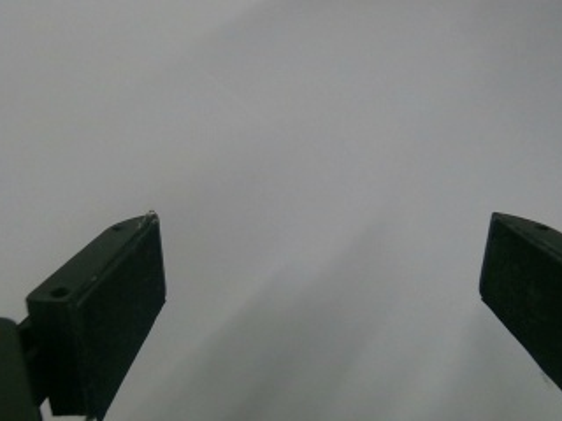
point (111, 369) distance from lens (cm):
7.3
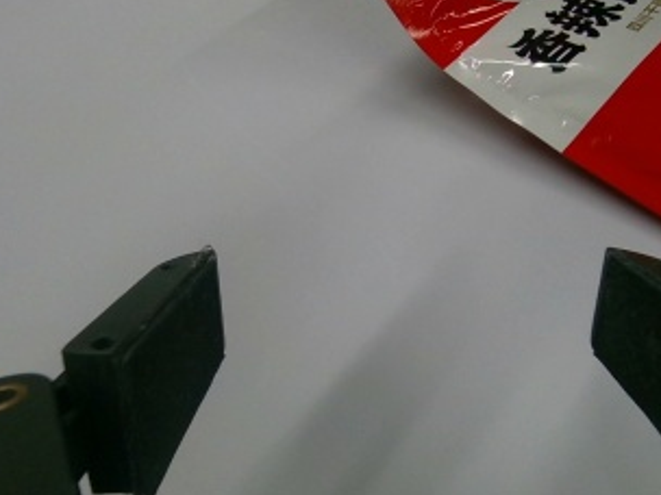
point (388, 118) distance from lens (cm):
21.5
